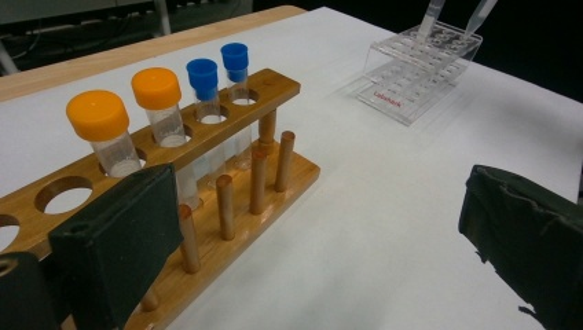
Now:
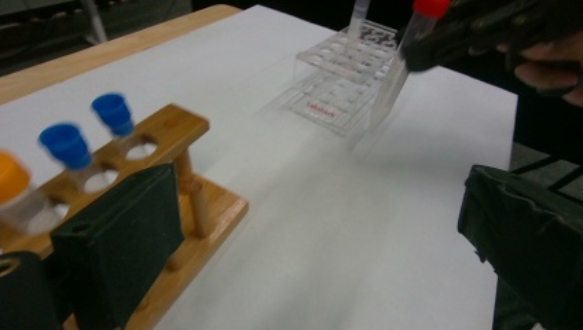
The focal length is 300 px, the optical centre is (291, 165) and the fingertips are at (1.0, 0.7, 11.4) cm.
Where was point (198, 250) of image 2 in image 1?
[276, 201]
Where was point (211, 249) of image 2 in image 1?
[285, 204]
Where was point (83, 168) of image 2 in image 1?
[210, 100]
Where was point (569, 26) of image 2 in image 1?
out of view
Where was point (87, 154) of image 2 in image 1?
[215, 88]
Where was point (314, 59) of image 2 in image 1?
[388, 50]
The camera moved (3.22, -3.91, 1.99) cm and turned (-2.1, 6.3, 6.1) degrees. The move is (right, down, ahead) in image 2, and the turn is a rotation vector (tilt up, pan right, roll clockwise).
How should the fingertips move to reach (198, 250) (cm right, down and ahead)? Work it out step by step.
Same point in image 1: (276, 201)
Lens distortion: small
Without the rotation = (276, 201) rotated by (2.1, -6.3, -6.1) degrees = (246, 193)
Disparity in y = 193 - 250 = -57 px
Pixels from centre = 193 - 165 = 28 px
Depth = (focal length * move down - pixels from centre * move ahead) / disparity = (300 * (-3.91) - 28 * 1.99) / (-57) = (-1173 - 55.72) / (-57) = -1228.72 / (-57) = 21.6 cm
Right of the camera = (x - centre x) * depth / focal length = (198 - 291) * 21.6 / 300 = -6.7 cm
Down from the camera = (y - centre y) * depth / focal length = (250 - 165) * 21.6 / 300 = 6.1 cm
From the fingertips = (right, down, depth) - fingertips = (-6.7, 6.1, 21.6) - (1.0, 0.7, 11.4) = (-7.7, 5.4, 10.2) cm
Between the fingers? no
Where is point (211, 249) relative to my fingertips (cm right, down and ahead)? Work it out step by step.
Same point in image 1: (285, 204)
Lens distortion: small
Without the rotation = (285, 204) rotated by (2.1, -6.3, -6.1) degrees = (256, 195)
Disparity in y = 195 - 249 = -54 px
Pixels from centre = 195 - 165 = 30 px
Depth = (focal length * move down - pixels from centre * move ahead) / disparity = (300 * (-3.91) - 30 * 1.99) / (-54) = (-1173 - 59.7) / (-54) = -1232.7 / (-54) = 22.8 cm
Right of the camera = (x - centre x) * depth / focal length = (211 - 291) * 22.8 / 300 = -6.1 cm
Down from the camera = (y - centre y) * depth / focal length = (249 - 165) * 22.8 / 300 = 6.4 cm
From the fingertips = (right, down, depth) - fingertips = (-6.1, 6.4, 22.8) - (1.0, 0.7, 11.4) = (-7.1, 5.7, 11.4) cm
Between the fingers? no
